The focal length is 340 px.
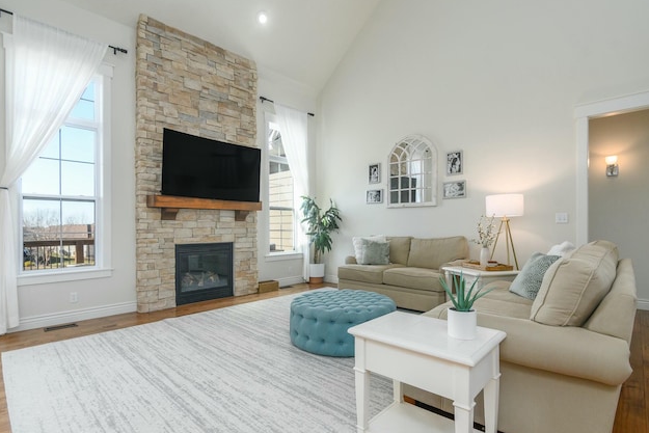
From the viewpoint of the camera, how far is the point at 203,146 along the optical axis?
4822 mm

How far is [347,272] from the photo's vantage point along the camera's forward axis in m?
5.00

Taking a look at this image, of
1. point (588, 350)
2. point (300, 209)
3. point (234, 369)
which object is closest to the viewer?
point (588, 350)

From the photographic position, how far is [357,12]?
5.79 m

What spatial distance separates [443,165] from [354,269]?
2021 mm

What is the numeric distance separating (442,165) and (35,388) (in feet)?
16.4

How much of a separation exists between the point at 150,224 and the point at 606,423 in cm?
464

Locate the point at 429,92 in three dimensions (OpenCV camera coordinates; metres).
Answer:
(1.60, -1.89, 5.22)

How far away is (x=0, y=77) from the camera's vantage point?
351 cm

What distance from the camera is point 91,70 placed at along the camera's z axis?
399 centimetres

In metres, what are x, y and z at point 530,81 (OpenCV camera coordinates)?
(2.60, -1.70, 4.31)

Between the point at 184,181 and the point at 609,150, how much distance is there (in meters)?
5.74

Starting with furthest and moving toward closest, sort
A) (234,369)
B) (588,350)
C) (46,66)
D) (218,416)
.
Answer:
(46,66)
(234,369)
(218,416)
(588,350)

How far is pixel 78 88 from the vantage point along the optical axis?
3915mm

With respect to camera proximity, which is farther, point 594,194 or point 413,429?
point 594,194

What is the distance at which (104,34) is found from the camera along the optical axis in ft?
13.6

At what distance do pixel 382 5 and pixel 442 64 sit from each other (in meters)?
1.65

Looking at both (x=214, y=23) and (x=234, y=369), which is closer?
(x=234, y=369)

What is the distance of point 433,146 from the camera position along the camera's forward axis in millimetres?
5126

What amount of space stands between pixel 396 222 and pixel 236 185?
2617 millimetres

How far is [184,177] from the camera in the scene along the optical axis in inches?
182

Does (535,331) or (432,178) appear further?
(432,178)

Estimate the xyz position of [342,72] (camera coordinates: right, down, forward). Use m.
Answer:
(0.33, -2.72, 6.41)
